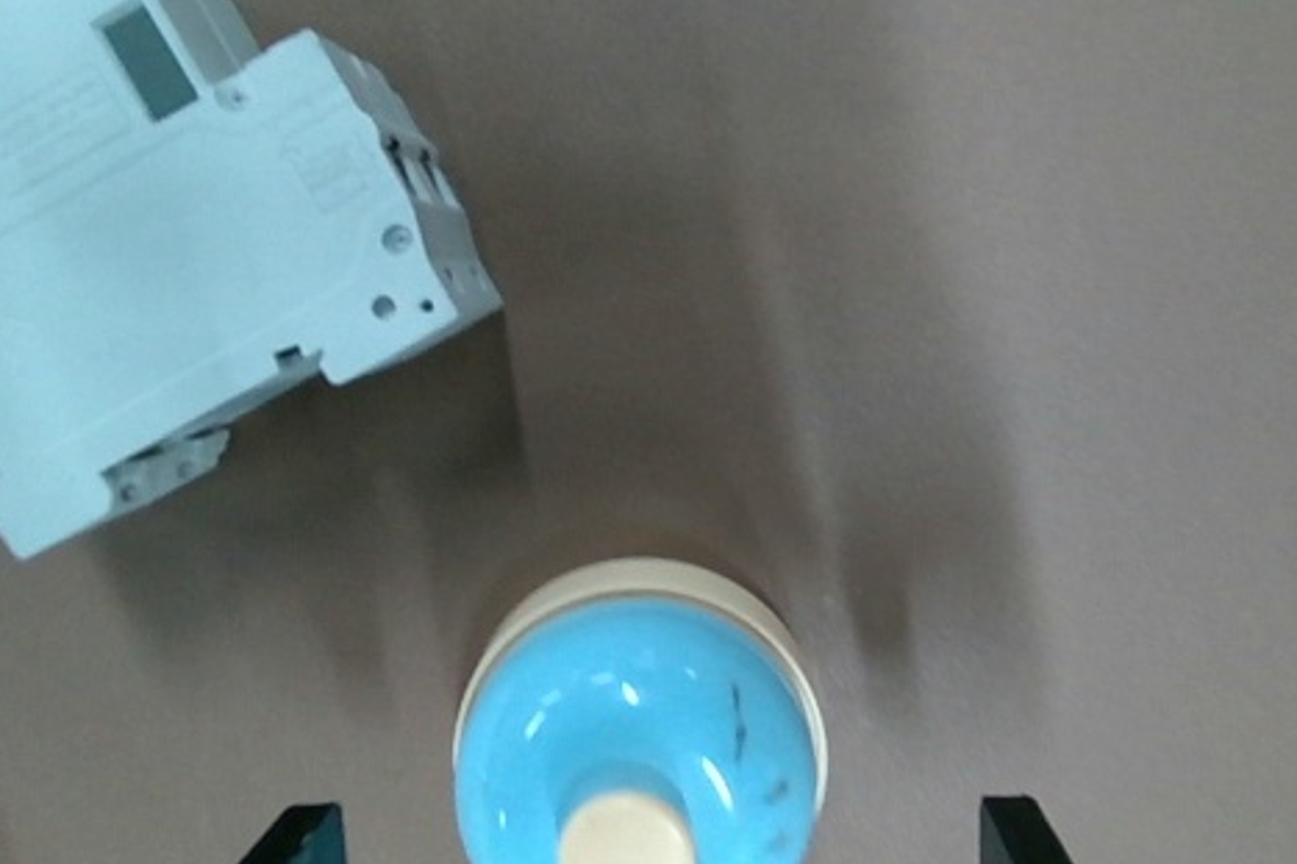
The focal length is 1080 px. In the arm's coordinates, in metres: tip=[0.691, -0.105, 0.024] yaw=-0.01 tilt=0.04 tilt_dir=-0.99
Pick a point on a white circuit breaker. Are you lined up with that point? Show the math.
White circuit breaker: pixel (176, 220)
Where the gripper would land: (663, 818)
Error right in the picture: about -0.063 m
Error up in the picture: about 0.089 m
Picture right, in the arm's axes = (cos(yaw), sin(yaw)) = (cos(-0.01), sin(-0.01)) = (1.000, -0.010)
Picture up, in the arm's axes = (-sin(yaw), cos(yaw)) = (0.010, 1.000)
Move = error right * picture right + error up * picture up = -0.063 * (1.000, -0.010) + 0.089 * (0.010, 1.000) = (-0.062, 0.090) m
New position = tip + move = (0.691, -0.105) + (-0.062, 0.090) = (0.629, -0.015) m
Length of the move = sqrt((-0.062)^2 + 0.090^2) = 0.109 m
Lined up (within 0.02 m)? 0.109 >= 0.02, so no
